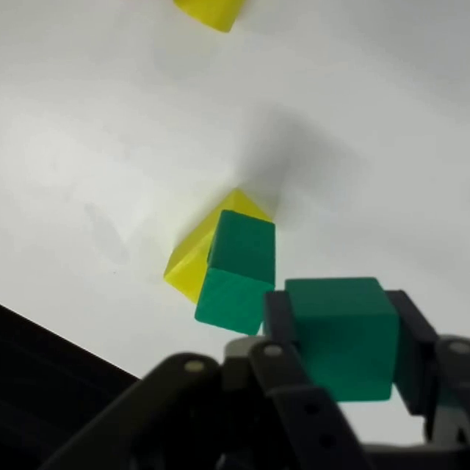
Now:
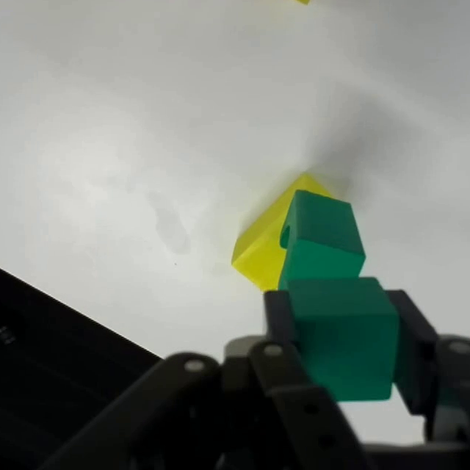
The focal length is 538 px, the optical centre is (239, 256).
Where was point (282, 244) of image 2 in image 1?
[207, 262]
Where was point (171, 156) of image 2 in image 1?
[105, 170]
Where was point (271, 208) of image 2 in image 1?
[202, 223]
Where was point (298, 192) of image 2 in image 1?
[224, 212]
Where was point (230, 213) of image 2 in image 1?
[165, 225]
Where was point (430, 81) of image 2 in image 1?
[353, 107]
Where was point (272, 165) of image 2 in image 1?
[204, 181]
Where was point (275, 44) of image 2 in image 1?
[202, 66]
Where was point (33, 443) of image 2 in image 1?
[5, 419]
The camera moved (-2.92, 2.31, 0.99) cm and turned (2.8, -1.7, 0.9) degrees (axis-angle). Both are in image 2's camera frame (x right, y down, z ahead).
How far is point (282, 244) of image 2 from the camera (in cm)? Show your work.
In image 1: (207, 262)
Lens distortion: small
Without the rotation = (207, 262) rotated by (-2.8, 1.7, -0.9) degrees = (223, 289)
Parallax in x = 223 − 282 = -59 px
Pixels from centre = 223 − 239 = -16 px
Depth = (focal length × move right − pixels from centre × move ahead) ÷ parallax = (538 × (-2.92) − (-16) × 0.99) ÷ (-59) = (-1570.96 − (-15.84)) ÷ (-59) = -1555.12 ÷ (-59) = 26.4 cm
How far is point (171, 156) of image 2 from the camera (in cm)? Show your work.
In image 1: (105, 170)
Lens distortion: small
Without the rotation = (105, 170) rotated by (-2.8, 1.7, -0.9) degrees = (122, 199)
Parallax in x = 122 − 171 = -49 px
Pixels from centre = 122 − 239 = -117 px
Depth = (focal length × move right − pixels from centre × move ahead) ÷ parallax = (538 × (-2.92) − (-117) × 0.99) ÷ (-49) = (-1570.96 − (-115.83)) ÷ (-49) = -1455.13 ÷ (-49) = 29.7 cm
